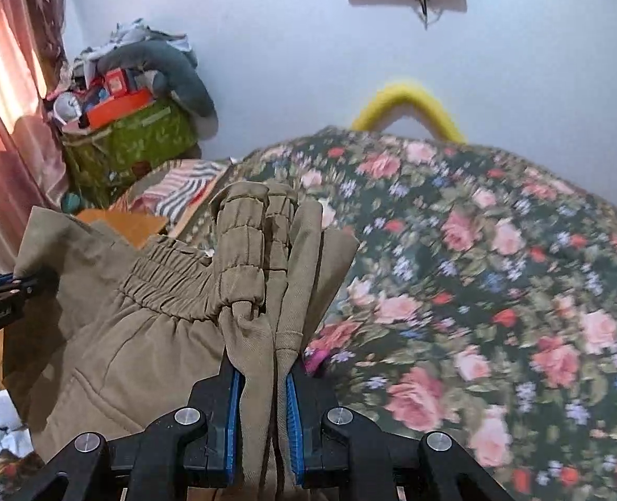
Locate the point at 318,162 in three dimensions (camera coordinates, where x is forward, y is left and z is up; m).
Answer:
(0.509, -0.018, 0.141)

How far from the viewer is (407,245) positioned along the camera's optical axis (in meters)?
0.406

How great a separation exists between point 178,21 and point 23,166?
0.993 m

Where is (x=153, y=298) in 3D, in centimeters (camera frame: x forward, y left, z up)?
(18.2, 9.5, -2.9)

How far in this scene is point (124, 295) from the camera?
198 millimetres

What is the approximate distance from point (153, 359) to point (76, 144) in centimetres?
151.6

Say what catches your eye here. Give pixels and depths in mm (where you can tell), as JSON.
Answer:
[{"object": "yellow hoop", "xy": [414, 102]}, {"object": "bed", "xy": [503, 270], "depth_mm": 342}, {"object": "pants", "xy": [163, 327], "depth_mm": 156}]

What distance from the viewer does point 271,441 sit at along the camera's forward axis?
0.287 feet

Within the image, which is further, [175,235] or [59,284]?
[175,235]

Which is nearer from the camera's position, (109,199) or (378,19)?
(378,19)

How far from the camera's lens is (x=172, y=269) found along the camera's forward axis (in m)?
0.200

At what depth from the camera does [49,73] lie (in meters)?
1.113

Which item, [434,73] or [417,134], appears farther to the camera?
[417,134]

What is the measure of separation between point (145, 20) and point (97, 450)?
1741mm

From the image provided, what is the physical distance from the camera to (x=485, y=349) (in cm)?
24.7

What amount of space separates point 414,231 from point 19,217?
5.207 feet

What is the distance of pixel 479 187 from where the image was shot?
16.46 inches

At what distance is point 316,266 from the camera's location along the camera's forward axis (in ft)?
0.441
